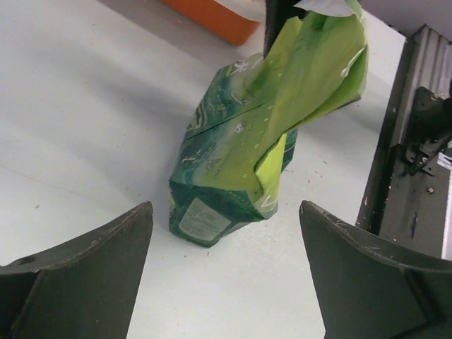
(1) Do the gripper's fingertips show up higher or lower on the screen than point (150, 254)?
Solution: higher
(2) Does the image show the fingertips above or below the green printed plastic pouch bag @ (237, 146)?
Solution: below
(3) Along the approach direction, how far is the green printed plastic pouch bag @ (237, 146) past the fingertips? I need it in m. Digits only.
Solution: 0.073
